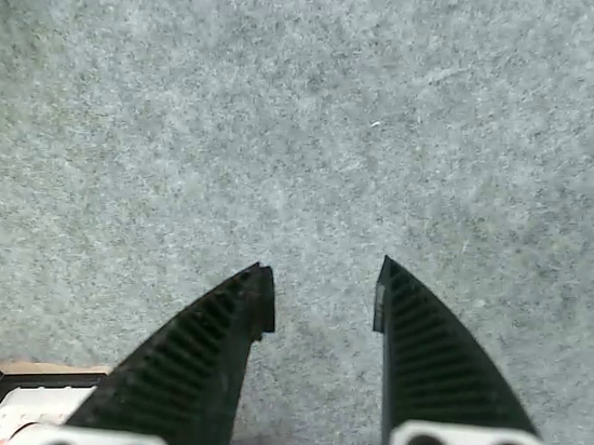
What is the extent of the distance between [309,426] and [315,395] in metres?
0.024

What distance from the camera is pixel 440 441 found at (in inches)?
3.01

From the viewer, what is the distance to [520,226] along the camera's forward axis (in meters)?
0.236

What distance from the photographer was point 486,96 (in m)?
0.212

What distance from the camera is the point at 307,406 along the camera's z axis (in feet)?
0.941

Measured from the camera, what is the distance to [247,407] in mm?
288

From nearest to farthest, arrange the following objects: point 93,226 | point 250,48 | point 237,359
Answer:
point 237,359
point 250,48
point 93,226

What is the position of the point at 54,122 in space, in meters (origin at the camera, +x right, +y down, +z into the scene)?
(-0.108, -0.045, 0.218)

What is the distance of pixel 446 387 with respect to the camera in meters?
0.090

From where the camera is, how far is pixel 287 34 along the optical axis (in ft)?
0.662

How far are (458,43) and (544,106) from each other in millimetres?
47

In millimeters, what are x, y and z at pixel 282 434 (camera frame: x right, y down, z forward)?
(-9, 128, 296)

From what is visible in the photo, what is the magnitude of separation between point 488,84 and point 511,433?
16.8 centimetres

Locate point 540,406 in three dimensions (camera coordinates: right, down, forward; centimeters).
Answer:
(13.8, 10.5, 28.3)

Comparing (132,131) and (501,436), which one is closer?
(501,436)

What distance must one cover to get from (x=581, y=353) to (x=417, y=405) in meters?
0.227

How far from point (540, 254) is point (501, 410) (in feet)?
0.592

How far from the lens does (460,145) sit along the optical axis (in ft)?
0.724

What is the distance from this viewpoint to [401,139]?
21.9 cm

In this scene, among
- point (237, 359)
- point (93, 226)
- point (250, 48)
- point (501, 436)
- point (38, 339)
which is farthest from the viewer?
point (38, 339)

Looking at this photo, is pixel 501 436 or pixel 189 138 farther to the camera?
pixel 189 138

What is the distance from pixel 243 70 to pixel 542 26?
0.402ft
